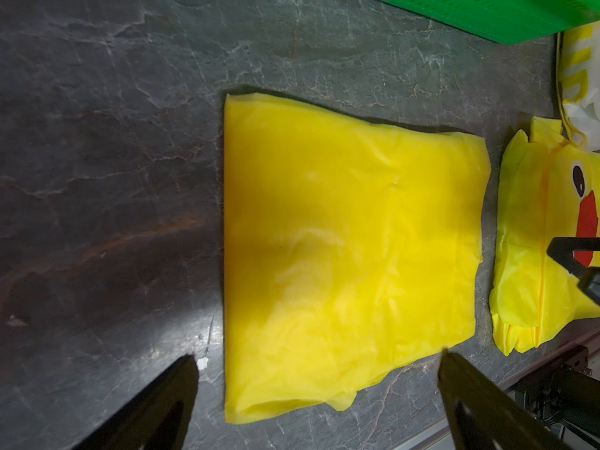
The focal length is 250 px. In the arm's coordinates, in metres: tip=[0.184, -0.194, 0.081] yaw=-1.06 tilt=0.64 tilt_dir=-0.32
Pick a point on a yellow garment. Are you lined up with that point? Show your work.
Yellow garment: at (352, 200)
Going straight down, the gripper lands at: (267, 307)
Gap right in the image: about 0.060 m
Gap up in the image: about 0.059 m
Image right, in the arm's axes = (cos(yaw), sin(yaw)) = (cos(-1.06), sin(-1.06)) = (0.489, -0.872)
Image up, in the arm's axes = (-sin(yaw), cos(yaw)) = (0.872, 0.489)
Move = gap right * image right + gap up * image up = 0.060 * (0.489, -0.872) + 0.059 * (0.872, 0.489) = (0.081, -0.023) m
New position = tip + move = (0.184, -0.194) + (0.081, -0.023) = (0.265, -0.217) m
Distance to move = sqrt(0.081^2 + (-0.023)^2) = 0.084 m
Lined up (within 0.02 m)? 0.084 >= 0.02, so no
